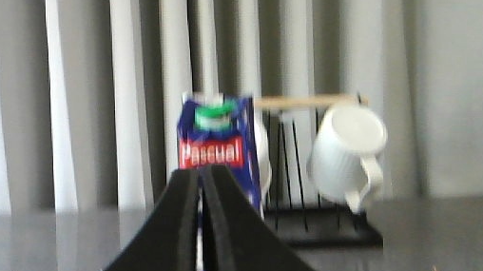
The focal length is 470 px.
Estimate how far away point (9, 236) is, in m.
0.668
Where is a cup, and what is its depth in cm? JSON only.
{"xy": [344, 169], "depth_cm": 55.8}
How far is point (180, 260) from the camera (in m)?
0.075
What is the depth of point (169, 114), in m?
0.760
